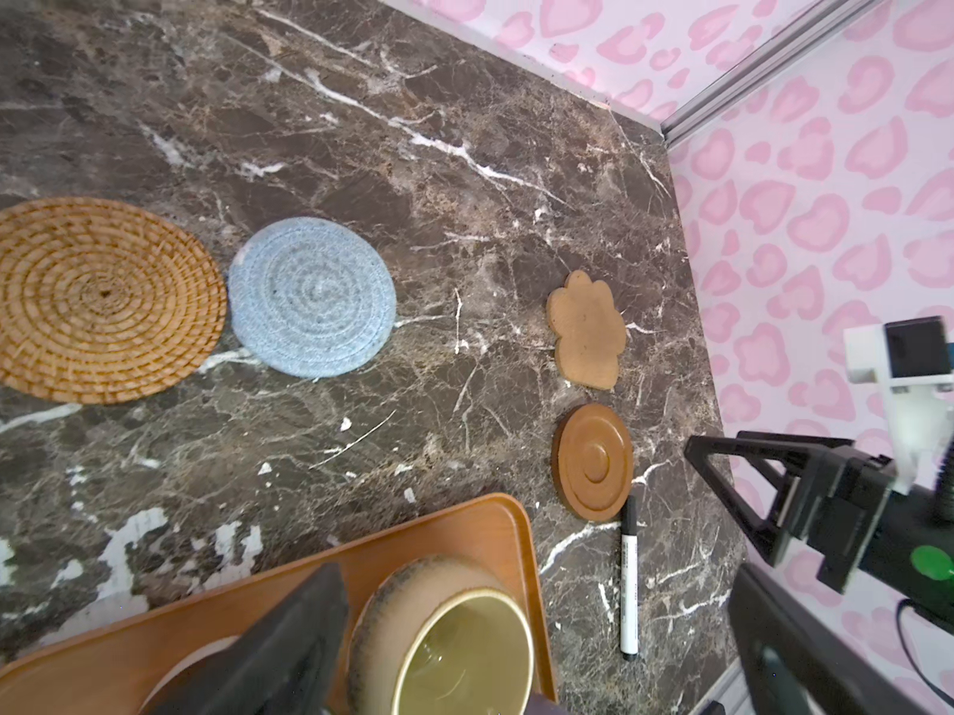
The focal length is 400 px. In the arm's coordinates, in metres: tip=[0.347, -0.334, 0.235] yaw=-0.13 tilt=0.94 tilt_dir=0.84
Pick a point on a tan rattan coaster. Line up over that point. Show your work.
Tan rattan coaster: pixel (102, 296)
Spot straight below the gripper: (319, 517)
Offset right in the picture ≈ -0.122 m
Offset up in the picture ≈ 0.113 m
Picture right, in the arm's axes = (cos(yaw), sin(yaw)) = (cos(-0.13), sin(-0.13)) = (0.992, -0.130)
Picture up, in the arm's axes = (-sin(yaw), cos(yaw)) = (0.130, 0.992)
Move = offset right * picture right + offset up * picture up = -0.122 * (0.992, -0.130) + 0.113 * (0.130, 0.992) = (-0.106, 0.128) m
New position = tip + move = (0.347, -0.334) + (-0.106, 0.128) = (0.241, -0.206) m
Length of the move = sqrt((-0.106)^2 + 0.128^2) = 0.166 m
Lined up to begin with (within 0.02 m)? 0.166 >= 0.02, so no
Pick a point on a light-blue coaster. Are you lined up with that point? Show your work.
Light-blue coaster: pixel (312, 301)
Spot straight below the gripper: (319, 517)
Offset right in the picture ≈ -0.022 m
Offset up in the picture ≈ 0.133 m
Picture right, in the arm's axes = (cos(yaw), sin(yaw)) = (cos(-0.13), sin(-0.13)) = (0.992, -0.130)
Picture up, in the arm's axes = (-sin(yaw), cos(yaw)) = (0.130, 0.992)
Move = offset right * picture right + offset up * picture up = -0.022 * (0.992, -0.130) + 0.133 * (0.130, 0.992) = (-0.005, 0.135) m
New position = tip + move = (0.347, -0.334) + (-0.005, 0.135) = (0.342, -0.199) m
Length of the move = sqrt((-0.005)^2 + 0.135^2) = 0.135 m
Lined up (within 0.02 m)? 0.135 >= 0.02, so no
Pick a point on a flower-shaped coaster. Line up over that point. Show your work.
Flower-shaped coaster: pixel (587, 323)
Spot straight below the gripper: (319, 517)
Offset right in the picture ≈ 0.241 m
Offset up in the picture ≈ 0.172 m
Picture right, in the arm's axes = (cos(yaw), sin(yaw)) = (cos(-0.13), sin(-0.13)) = (0.992, -0.130)
Picture up, in the arm's axes = (-sin(yaw), cos(yaw)) = (0.130, 0.992)
Move = offset right * picture right + offset up * picture up = 0.241 * (0.992, -0.130) + 0.172 * (0.130, 0.992) = (0.261, 0.139) m
New position = tip + move = (0.347, -0.334) + (0.261, 0.139) = (0.608, -0.195) m
Length of the move = sqrt(0.261^2 + 0.139^2) = 0.296 m
Lined up to begin with (within 0.02 m)? 0.296 >= 0.02, so no
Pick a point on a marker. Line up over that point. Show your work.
Marker: pixel (630, 502)
Spot straight below the gripper: (319, 517)
Offset right in the picture ≈ 0.299 m
Offset up in the picture ≈ -0.005 m (measured in the arm's xy plane; from this camera angle, the point appears above the landing spot)
Picture right, in the arm's axes = (cos(yaw), sin(yaw)) = (cos(-0.13), sin(-0.13)) = (0.992, -0.130)
Picture up, in the arm's axes = (-sin(yaw), cos(yaw)) = (0.130, 0.992)
Move = offset right * picture right + offset up * picture up = 0.299 * (0.992, -0.130) + (-0.005) * (0.130, 0.992) = (0.296, -0.044) m
New position = tip + move = (0.347, -0.334) + (0.296, -0.044) = (0.643, -0.378) m
Length of the move = sqrt(0.296^2 + (-0.044)^2) = 0.299 m
Lined up to begin with (within 0.02 m)? 0.299 >= 0.02, so no
